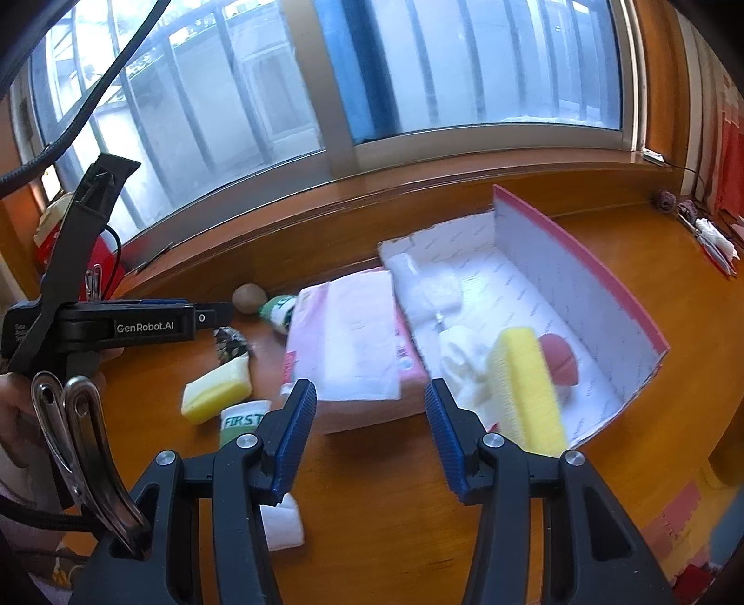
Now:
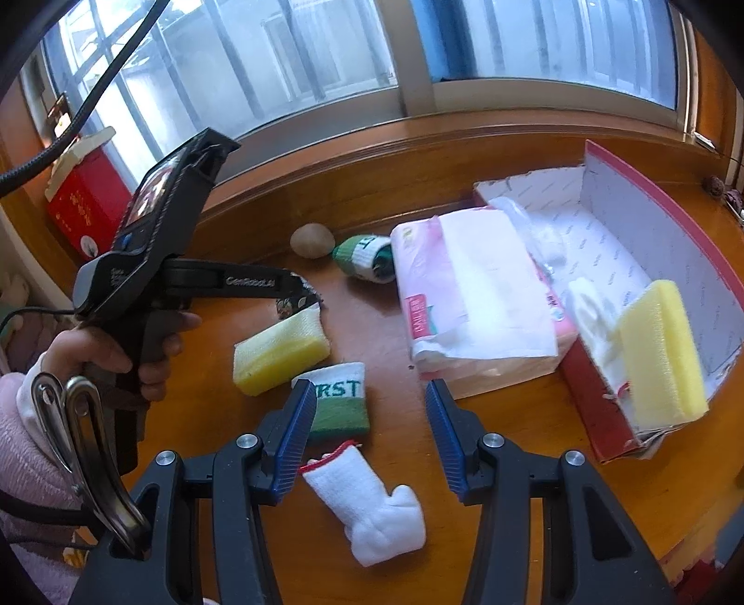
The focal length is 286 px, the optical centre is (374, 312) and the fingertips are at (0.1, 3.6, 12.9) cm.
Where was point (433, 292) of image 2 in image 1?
[301, 350]
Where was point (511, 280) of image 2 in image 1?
[370, 336]
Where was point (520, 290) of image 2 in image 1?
[375, 344]
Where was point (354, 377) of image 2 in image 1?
[260, 411]
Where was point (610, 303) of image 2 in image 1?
[486, 347]
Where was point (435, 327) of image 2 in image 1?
[295, 377]
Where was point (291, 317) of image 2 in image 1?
[227, 363]
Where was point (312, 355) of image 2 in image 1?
[237, 393]
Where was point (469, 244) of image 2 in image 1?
[345, 306]
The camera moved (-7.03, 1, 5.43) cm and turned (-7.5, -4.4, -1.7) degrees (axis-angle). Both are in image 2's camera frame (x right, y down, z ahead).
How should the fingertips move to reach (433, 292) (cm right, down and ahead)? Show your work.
In image 1: (301, 350)
Lens distortion: small
Without the rotation = (301, 350) rotated by (7.5, 4.4, 1.7) degrees = (324, 310)
Shift in x = 324 - 433 = -109 px
Pixels from centre = 324 - 374 = -50 px
Depth = (focal length * move right - pixels from centre * move ahead) / shift = (286 * (-7.03) - (-50) * 5.43) / (-109) = (-2010.58 - (-271.5)) / (-109) = -1739.08 / (-109) = 16.0 cm
Right of the camera = (x - centre x) * depth / focal length = (433 - 374) * 16.0 / 286 = 3.3 cm
Down from the camera = (y - centre y) * depth / focal length = (292 - 312) * 16.0 / 286 = -1.1 cm
From the fingertips = (right, down, depth) - fingertips = (3.3, -1.1, 16.0) - (0.1, 3.6, 12.9) = (3.2, -4.7, 3.1) cm
Is that point where the fingertips would close? no
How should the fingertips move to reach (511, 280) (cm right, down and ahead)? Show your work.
In image 1: (370, 336)
Lens distortion: too large to triangulate
Depth ≈ 15.9 cm
Right of the camera ≈ 8.4 cm
Down from the camera ≈ -2.0 cm
From the fingertips = (right, down, depth) - fingertips = (8.4, -2.0, 15.9) - (0.1, 3.6, 12.9) = (8.3, -5.6, 3.0) cm
Is that point where the fingertips would close? no
